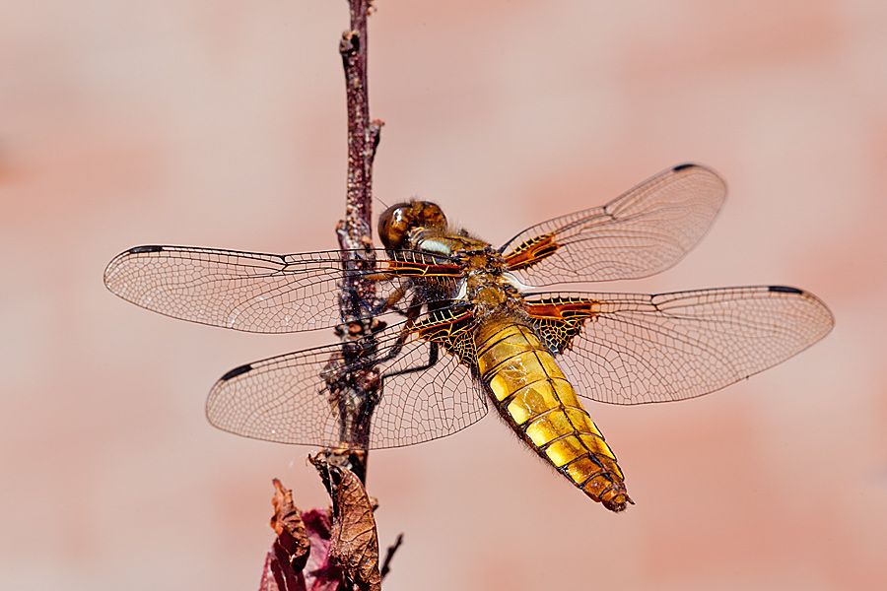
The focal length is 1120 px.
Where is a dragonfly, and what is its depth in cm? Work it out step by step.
Position in the image: (489, 326)
Edges: (114, 292), (829, 316)
Span in the image = √((829 - 114)² + (316 - 292)²) = 715 px
True span ≈ 6.9 cm
Distance from the camera = focal length × true span / span in the image = 1120 × 6.9 / 715 = 10.8 cm
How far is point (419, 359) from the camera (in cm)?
10.5
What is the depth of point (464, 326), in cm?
10.8
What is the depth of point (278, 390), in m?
0.101
